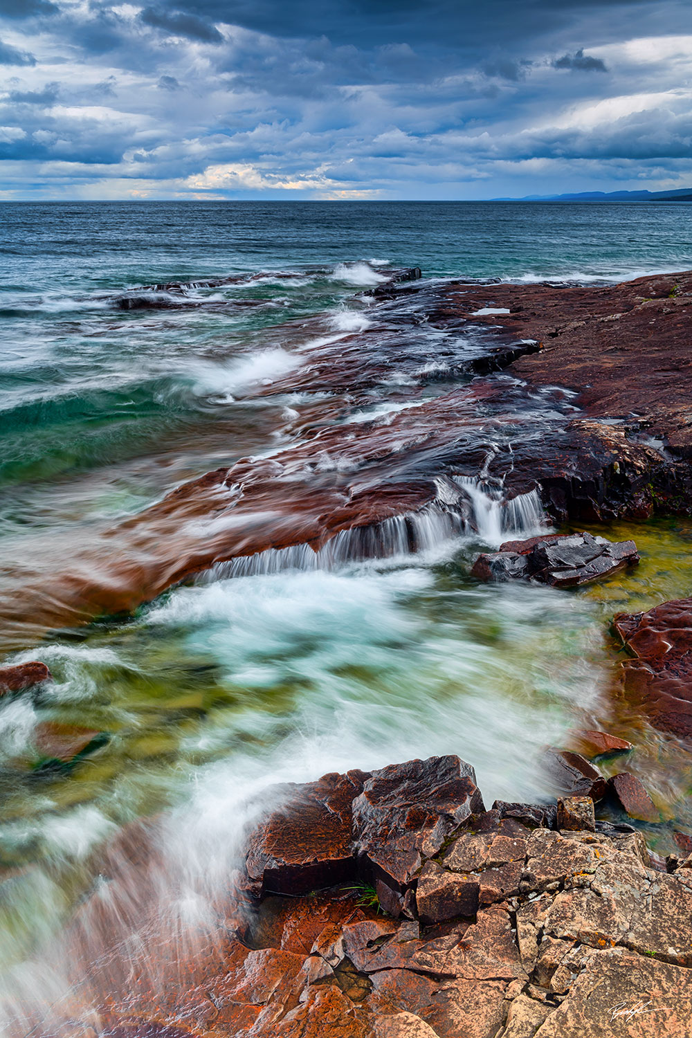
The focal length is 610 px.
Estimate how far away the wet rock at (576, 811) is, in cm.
320.9
